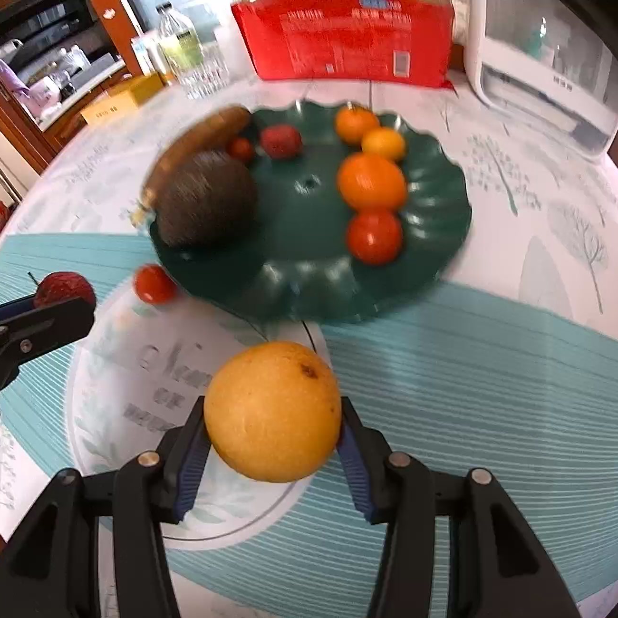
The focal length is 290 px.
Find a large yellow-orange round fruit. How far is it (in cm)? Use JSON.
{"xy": [272, 411], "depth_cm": 8.9}
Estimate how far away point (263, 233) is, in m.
0.20
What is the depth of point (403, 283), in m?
0.14
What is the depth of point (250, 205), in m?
0.17
